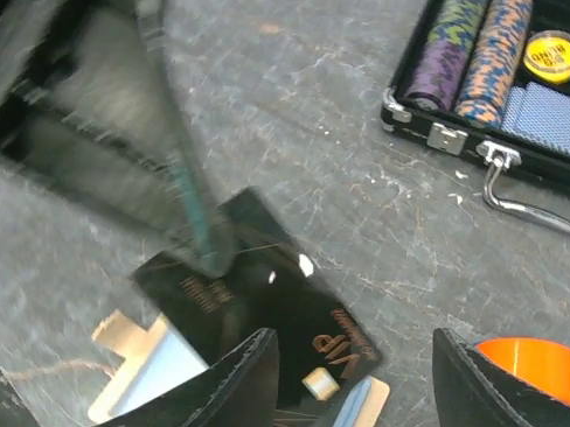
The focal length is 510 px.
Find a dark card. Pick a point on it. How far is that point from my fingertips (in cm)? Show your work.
Where the fingertips would meet: pixel (355, 338), depth ≈ 14.9 cm
Dark card: pixel (273, 295), depth ≈ 18.3 cm
Ahead = object depth − fingertip depth = 18.3 − 14.9 = 3.4 cm
Right of the fingertips ≈ -3.0 cm
Down from the fingertips ≈ -1.2 cm
Distance = √(ahead² + right² + down²) = √(3.4² + (-3.0)² + (-1.2)²) = 4.7 cm
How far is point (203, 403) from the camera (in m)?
0.089
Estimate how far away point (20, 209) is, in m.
0.361
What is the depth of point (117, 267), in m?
0.351
